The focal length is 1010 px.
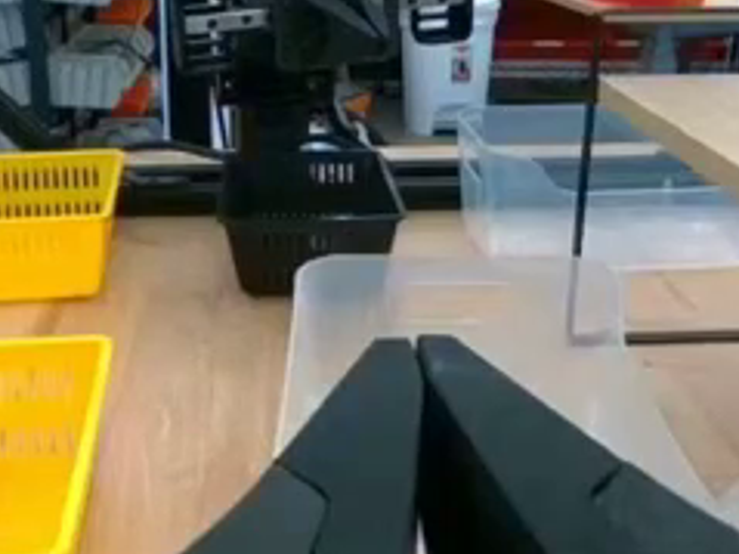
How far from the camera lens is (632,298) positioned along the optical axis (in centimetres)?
61.4

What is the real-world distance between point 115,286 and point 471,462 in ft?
1.840

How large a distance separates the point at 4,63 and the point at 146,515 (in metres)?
2.457

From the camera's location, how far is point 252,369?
0.518m

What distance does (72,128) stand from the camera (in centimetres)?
278.8

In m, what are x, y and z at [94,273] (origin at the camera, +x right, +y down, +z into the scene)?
(-0.165, -0.002, 0.590)

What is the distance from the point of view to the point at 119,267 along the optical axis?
0.650 metres

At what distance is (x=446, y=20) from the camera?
0.605 meters

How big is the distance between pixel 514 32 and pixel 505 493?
401.9 cm

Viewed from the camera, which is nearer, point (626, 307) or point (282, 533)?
point (282, 533)

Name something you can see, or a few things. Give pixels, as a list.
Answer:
- black basket (310, 215)

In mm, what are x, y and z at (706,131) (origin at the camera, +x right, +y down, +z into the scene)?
(133, -58, 401)

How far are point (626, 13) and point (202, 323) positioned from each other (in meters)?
2.019

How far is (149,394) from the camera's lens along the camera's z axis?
19.35 inches

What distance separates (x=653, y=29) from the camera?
7.840 feet

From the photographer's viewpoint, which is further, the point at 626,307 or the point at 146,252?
the point at 146,252

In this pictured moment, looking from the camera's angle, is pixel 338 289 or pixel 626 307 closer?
pixel 338 289

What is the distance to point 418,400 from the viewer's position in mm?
88
